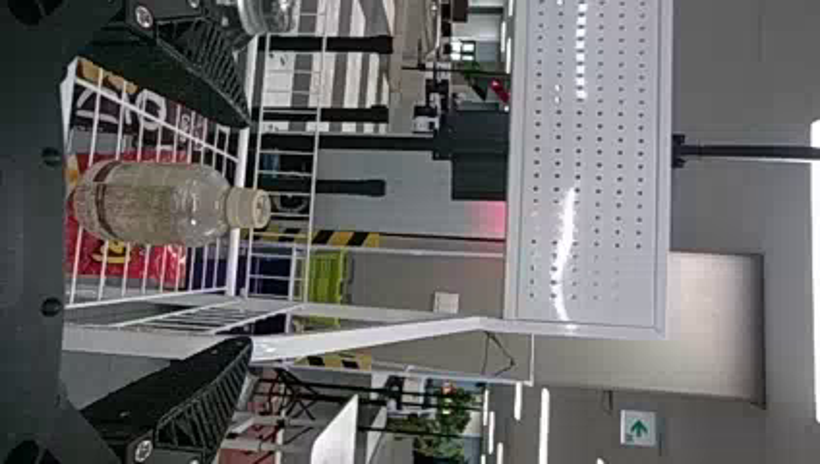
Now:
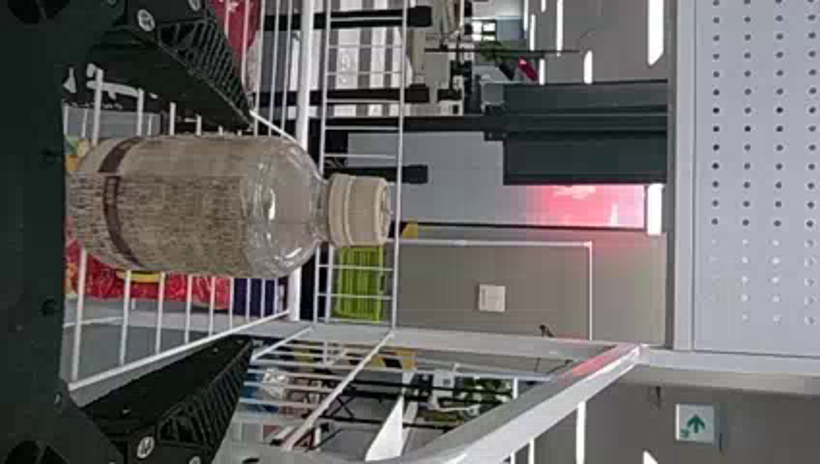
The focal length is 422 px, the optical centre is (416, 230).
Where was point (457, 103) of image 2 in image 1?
[433, 119]
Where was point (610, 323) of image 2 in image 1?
hidden
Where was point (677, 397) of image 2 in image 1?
[623, 403]
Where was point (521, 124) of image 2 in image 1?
[464, 145]
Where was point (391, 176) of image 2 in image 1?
[353, 189]
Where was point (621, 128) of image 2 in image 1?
hidden
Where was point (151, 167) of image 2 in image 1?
[124, 179]
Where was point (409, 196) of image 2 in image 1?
[370, 208]
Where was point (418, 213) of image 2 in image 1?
[380, 224]
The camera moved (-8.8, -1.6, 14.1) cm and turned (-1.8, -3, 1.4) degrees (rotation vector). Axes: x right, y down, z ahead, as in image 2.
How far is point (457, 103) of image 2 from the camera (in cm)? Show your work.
Same point in image 1: (433, 119)
Lens distortion: small
Without the rotation = (433, 119) rotated by (1.8, 3, -1.4) degrees = (453, 104)
Shift in x = 453 - 457 = -4 px, too small to triangulate
Depth ≈ 850.2 cm
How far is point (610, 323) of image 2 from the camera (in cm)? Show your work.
Same point in image 1: hidden, so can't triangulate
Depth ≈ 195.2 cm
